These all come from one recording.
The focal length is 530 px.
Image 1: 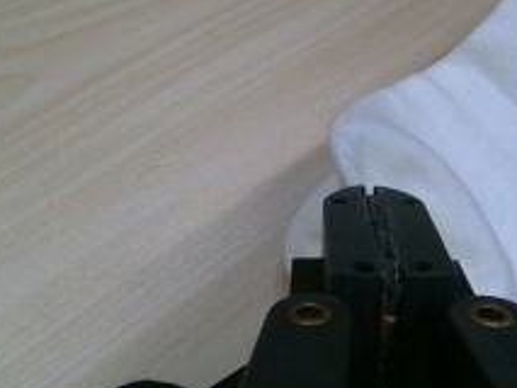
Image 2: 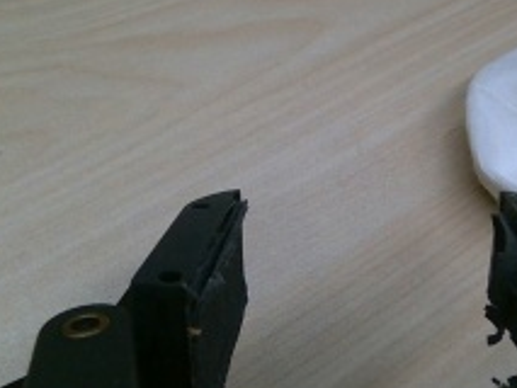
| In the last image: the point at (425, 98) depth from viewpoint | 16.5 cm |
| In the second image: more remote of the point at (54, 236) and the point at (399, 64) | the point at (399, 64) |
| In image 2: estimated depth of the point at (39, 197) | 13.8 cm |
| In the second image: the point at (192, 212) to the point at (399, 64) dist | 11.0 cm |
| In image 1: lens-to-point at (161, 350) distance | 15.3 cm |
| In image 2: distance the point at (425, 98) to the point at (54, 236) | 11.5 cm |
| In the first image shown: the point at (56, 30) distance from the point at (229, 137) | 8.2 cm |
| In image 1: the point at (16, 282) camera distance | 16.1 cm |
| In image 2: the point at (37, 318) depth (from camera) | 12.2 cm |
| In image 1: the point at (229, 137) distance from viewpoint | 19.5 cm |
